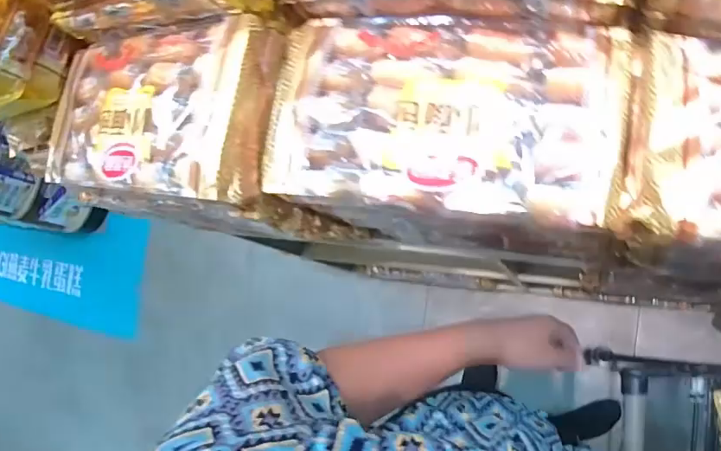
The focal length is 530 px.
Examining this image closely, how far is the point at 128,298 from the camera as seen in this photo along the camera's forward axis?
1.889 metres

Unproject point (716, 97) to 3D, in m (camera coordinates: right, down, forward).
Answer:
(0.296, -0.118, 0.372)

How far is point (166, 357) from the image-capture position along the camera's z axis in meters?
1.729

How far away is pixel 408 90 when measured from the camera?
18.64 inches

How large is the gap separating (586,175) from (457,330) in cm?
19.4

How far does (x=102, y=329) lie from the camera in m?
1.927

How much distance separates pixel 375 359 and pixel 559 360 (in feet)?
0.700

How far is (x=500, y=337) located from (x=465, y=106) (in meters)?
0.230

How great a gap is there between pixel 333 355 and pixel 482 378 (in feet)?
3.422

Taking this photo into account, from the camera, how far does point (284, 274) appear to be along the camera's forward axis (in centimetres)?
157.2

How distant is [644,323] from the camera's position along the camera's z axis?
1.263 meters

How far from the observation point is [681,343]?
120.6cm

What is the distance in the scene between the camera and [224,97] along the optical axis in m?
0.498

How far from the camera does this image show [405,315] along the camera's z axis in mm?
1502

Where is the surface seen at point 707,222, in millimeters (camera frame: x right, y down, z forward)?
(277, -7, 364)

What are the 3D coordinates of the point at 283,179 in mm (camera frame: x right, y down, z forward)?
(-77, -45, 518)

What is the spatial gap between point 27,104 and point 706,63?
31.66 inches

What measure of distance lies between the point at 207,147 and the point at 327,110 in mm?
121
